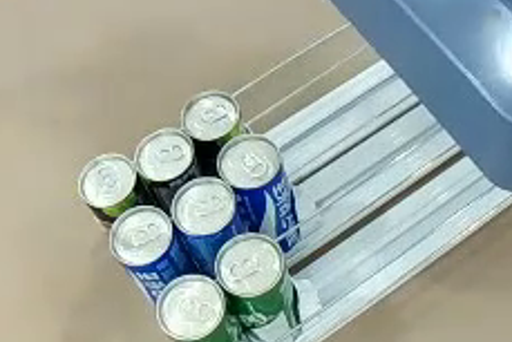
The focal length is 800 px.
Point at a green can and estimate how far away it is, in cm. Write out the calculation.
Position in the image: (251, 271)
Opposite edges: (228, 302), (289, 279)
Size in pixels = sqrt((289 - 228)^2 + (302 - 279)^2) = 65 px
Physical size ≈ 4.9 cm
Distance from the camera = focal length * physical size / size in pixels = 800 * 4.9 / 65 = 60.3 cm
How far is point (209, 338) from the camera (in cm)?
57.8
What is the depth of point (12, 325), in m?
0.747
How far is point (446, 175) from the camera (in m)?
0.767
